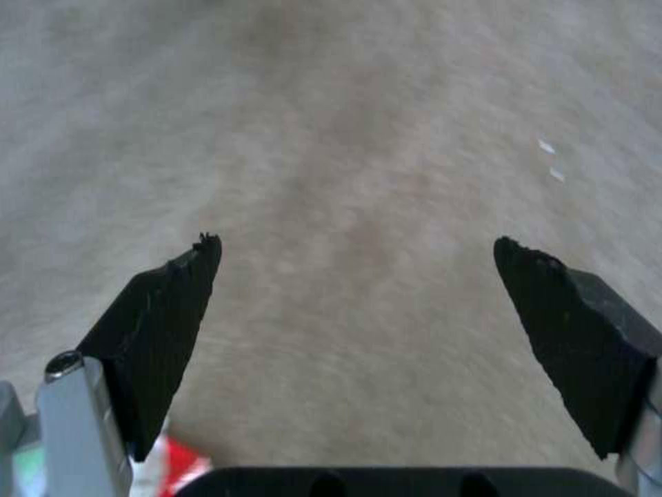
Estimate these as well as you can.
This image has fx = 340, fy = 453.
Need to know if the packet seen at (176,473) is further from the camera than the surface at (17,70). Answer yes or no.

no

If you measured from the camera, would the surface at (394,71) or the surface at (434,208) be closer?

the surface at (434,208)

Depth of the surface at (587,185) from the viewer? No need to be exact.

about 0.36 m

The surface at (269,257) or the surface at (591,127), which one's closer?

the surface at (269,257)

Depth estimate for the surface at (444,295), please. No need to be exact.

about 0.30 m

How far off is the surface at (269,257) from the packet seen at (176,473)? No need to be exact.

about 0.14 m

